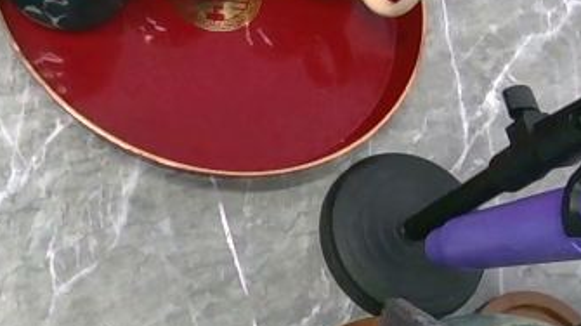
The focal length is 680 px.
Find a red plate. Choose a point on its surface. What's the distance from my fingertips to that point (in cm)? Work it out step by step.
Where the fingertips would meet: pixel (182, 310), depth ≈ 14.9 cm
Red plate: pixel (267, 73), depth ≈ 46.2 cm
Forward = object depth − fingertip depth = 46.2 − 14.9 = 31.3 cm
Right of the fingertips ≈ 4.6 cm
Down from the fingertips ≈ -12.4 cm
Straight-line distance = √(forward² + right² + down²) = √(31.3² + 4.6² + (-12.4)²) = 34.0 cm
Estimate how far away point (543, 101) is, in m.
0.520
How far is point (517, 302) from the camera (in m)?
0.445
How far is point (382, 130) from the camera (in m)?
0.476
